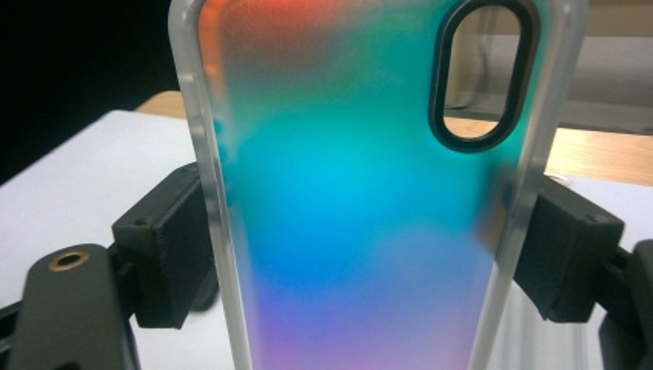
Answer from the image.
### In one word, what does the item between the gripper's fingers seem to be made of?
Plastic

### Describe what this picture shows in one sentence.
A colorful, translucent-edged phone case with an oval camera cutout is held upright between two black gripper fingers above a white surface.

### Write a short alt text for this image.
Gripper holding a multicolored phone case

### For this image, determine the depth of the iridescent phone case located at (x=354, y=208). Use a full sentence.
The iridescent phone case located at (x=354, y=208) appears at a camera distance of 7.9 centimetres.

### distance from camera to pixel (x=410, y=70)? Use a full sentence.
Pixel (x=410, y=70) sits 6.6 centimetres from the camera.

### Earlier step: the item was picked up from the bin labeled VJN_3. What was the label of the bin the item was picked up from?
VJN_3

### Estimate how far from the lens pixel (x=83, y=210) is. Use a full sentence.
Pixel (x=83, y=210) lies at roughly 40.3 centimetres from the camera.

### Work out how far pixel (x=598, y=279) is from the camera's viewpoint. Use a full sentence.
The depth of pixel (x=598, y=279) is 7.1 centimetres.

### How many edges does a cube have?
12 edges

